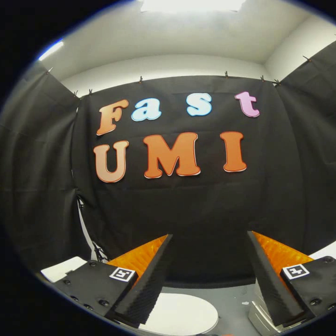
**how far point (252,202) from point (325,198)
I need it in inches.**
25.1 inches.

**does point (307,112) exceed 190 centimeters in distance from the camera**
No.

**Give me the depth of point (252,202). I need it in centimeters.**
96.4 centimeters.

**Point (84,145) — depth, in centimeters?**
122.4 centimeters.

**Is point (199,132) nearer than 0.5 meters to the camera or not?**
No.

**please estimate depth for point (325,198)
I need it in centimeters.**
67.6 centimeters.

